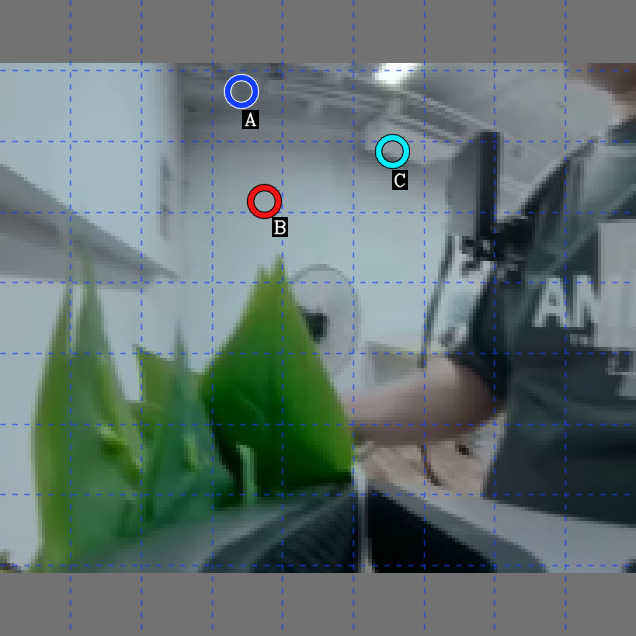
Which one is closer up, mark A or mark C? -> Mark A.
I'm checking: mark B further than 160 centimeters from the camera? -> Yes.
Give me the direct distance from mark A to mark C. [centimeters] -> 158.1 centimeters.
